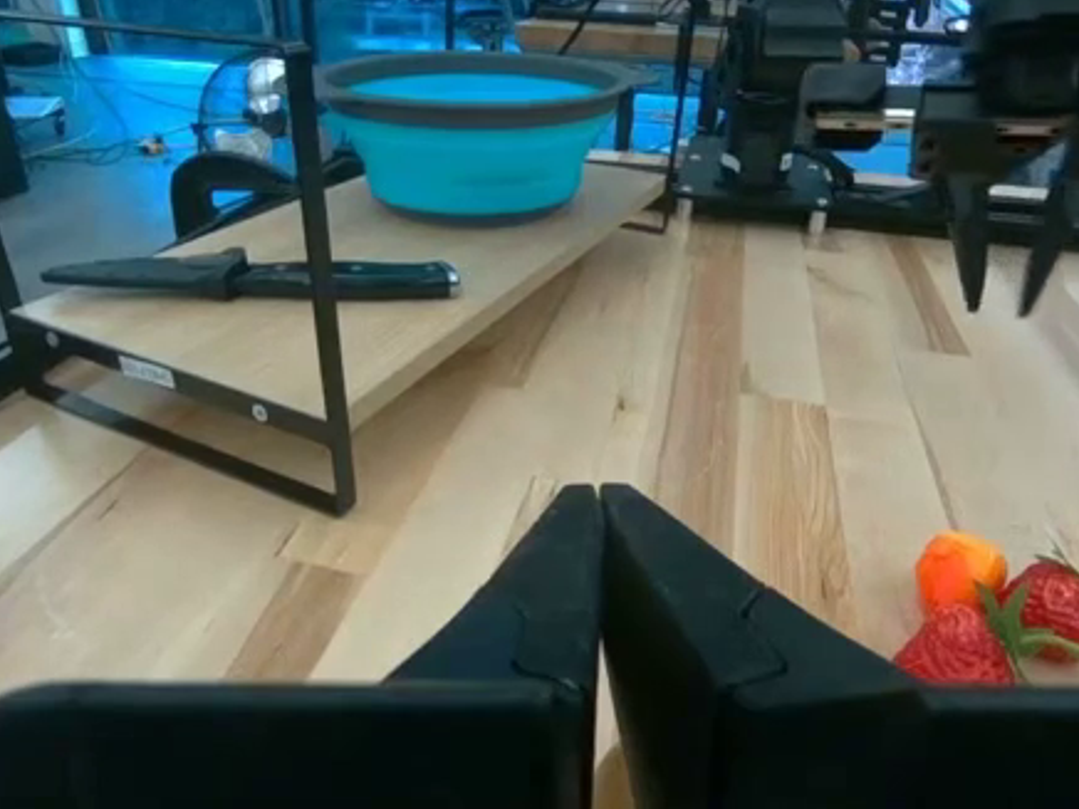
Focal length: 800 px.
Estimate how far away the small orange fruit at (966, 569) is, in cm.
26.4
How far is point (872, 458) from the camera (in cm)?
37.5
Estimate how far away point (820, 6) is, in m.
0.58
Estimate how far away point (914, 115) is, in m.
0.36
